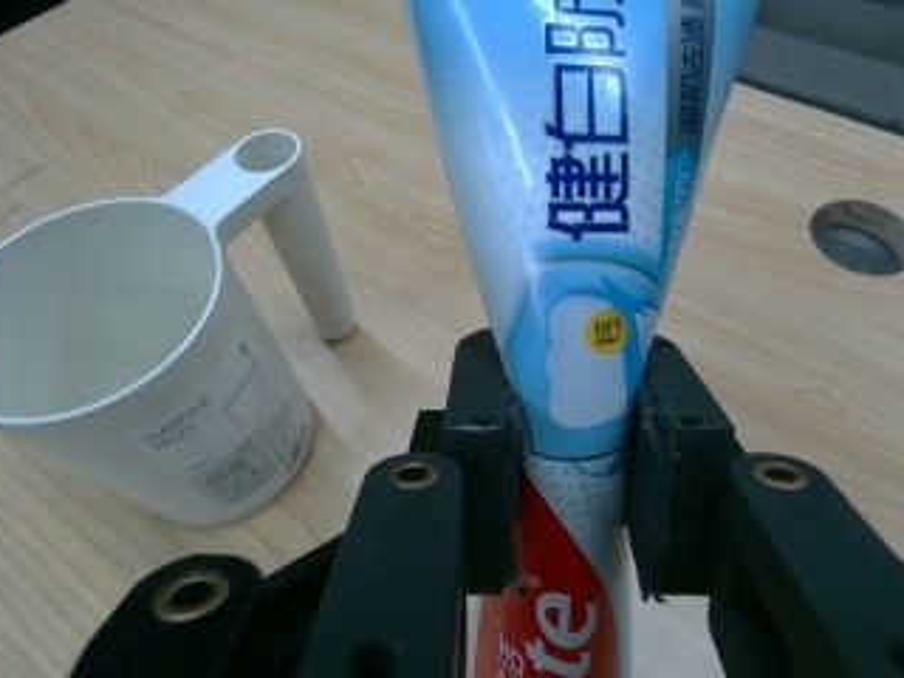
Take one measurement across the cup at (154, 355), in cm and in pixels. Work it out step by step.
Actual span ≈ 11.3 cm
Endpoints: (93, 204), (221, 521)
Span in the image = √((221 − 93)² + (521 − 204)²) = 342 px
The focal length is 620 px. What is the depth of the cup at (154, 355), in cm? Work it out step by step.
Depth = focal length × actual span / span in the image = 620 × 11.3 / 342 = 20.5 cm
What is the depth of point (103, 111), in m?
0.370
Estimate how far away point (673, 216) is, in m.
0.078
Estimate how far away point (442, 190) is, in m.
0.320
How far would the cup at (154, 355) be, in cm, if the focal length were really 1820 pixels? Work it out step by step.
Depth = focal length × actual span / span in the image = 1820 × 11.3 / 342 = 60.1 cm
